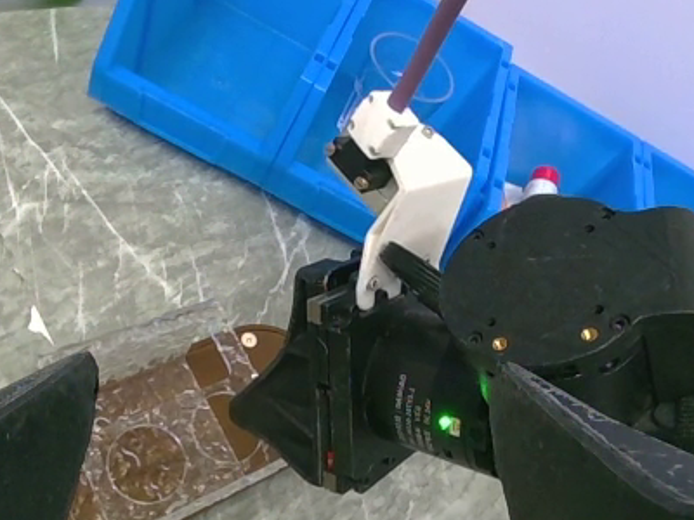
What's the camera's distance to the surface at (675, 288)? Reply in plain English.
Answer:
The surface at (675, 288) has a depth from the camera of 16.5 cm.
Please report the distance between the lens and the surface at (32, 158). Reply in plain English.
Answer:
Measured from the camera, the surface at (32, 158) is 50.3 cm away.
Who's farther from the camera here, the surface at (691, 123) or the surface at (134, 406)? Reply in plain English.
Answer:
Of the surface at (691, 123) and the surface at (134, 406), the more remote from the camera is the surface at (691, 123).
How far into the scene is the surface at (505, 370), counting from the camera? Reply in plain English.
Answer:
The depth of the surface at (505, 370) is 14.0 cm.
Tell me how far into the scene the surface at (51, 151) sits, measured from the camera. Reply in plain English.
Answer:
The distance between the lens and the surface at (51, 151) is 51.3 cm.
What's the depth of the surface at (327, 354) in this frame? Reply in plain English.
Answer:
The surface at (327, 354) lies at roughly 27.4 cm from the camera.
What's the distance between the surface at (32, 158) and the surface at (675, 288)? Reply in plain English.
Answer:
The straight-line distance between the surface at (32, 158) and the surface at (675, 288) is 46.9 cm.
